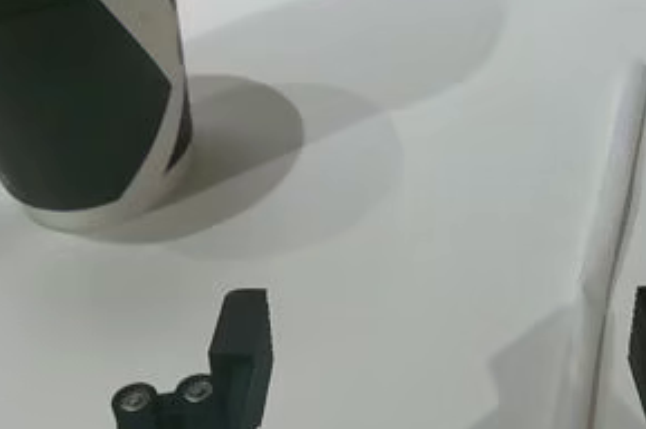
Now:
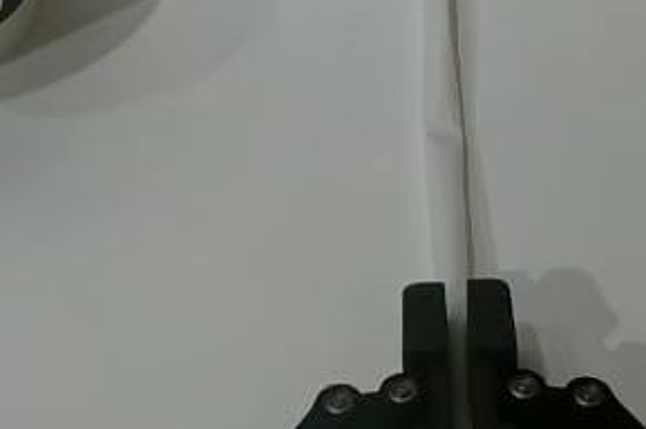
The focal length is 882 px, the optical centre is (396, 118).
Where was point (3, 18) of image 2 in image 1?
[169, 168]
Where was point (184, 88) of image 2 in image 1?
[323, 239]
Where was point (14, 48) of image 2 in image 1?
[174, 192]
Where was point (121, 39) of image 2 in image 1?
[265, 190]
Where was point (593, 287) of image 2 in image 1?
out of view
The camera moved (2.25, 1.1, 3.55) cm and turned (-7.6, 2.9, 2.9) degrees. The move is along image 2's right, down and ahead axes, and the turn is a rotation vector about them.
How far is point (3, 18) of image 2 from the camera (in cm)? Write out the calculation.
In image 1: (169, 168)
Lens distortion: small
Without the rotation = (169, 168) rotated by (7.6, -2.9, -2.9) degrees = (120, 63)
Parallax in x = 120 - 3 = 117 px
Pixels from centre = 120 - 396 = -276 px
Depth = (focal length * move right - pixels from centre * move ahead) / parallax = (882 * 2.25 - (-276) * 3.55) / 117 = (1984.5 - (-979.8)) / 117 = 2964.3 / 117 = 25.3 cm
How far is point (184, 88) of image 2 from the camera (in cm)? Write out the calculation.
In image 1: (323, 239)
Lens distortion: small
Without the rotation = (323, 239) rotated by (7.6, -2.9, -2.9) degrees = (282, 126)
Parallax in x = 282 - 184 = 98 px
Pixels from centre = 282 - 396 = -114 px
Depth = (focal length * move right - pixels from centre * move ahead) / parallax = (882 * 2.25 - (-114) * 3.55) / 98 = (1984.5 - (-404.7)) / 98 = 2389.2 / 98 = 24.4 cm
